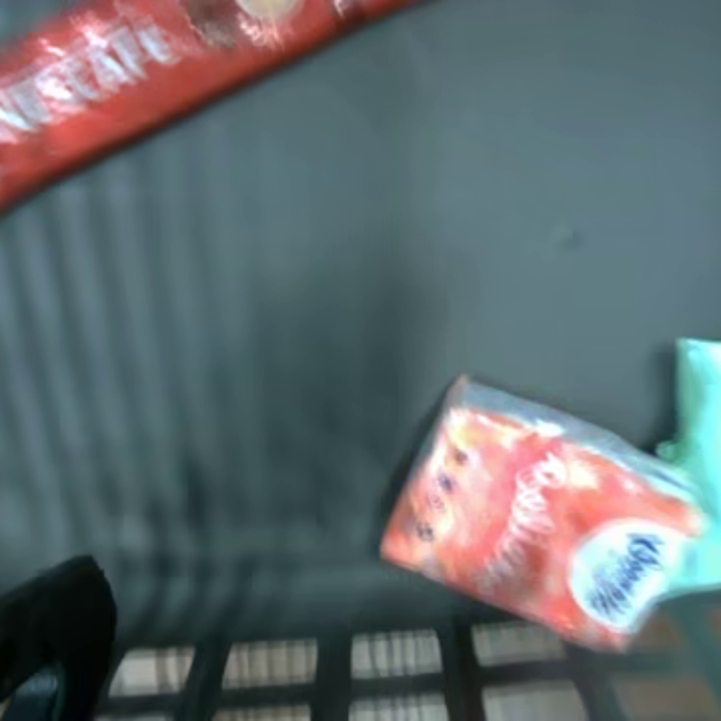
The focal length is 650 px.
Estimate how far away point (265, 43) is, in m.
0.153
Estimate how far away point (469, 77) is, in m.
0.167
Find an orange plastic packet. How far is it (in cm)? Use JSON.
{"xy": [549, 519], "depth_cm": 16.9}
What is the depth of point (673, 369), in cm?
19.5
